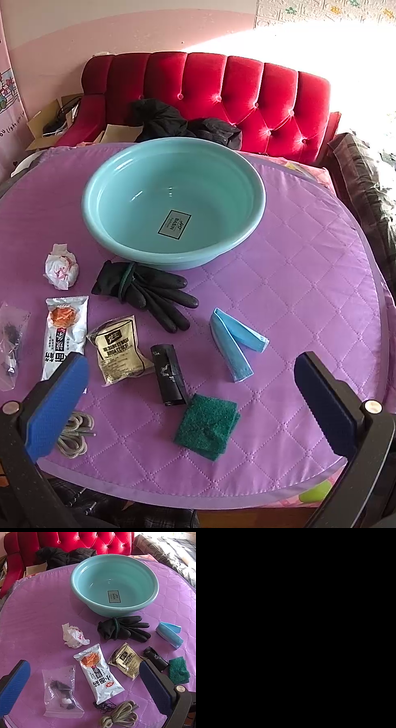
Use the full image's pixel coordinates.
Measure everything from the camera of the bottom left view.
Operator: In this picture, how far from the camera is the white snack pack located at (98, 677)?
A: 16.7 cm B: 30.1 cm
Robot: B
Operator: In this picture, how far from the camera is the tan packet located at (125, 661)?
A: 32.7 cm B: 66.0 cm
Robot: A
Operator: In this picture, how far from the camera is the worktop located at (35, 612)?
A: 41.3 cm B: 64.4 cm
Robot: A
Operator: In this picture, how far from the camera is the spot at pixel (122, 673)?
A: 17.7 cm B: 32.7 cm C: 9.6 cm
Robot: B
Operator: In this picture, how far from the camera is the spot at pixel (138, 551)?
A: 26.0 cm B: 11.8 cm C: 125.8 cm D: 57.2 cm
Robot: C
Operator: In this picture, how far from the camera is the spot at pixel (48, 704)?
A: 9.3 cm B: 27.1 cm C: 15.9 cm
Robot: B
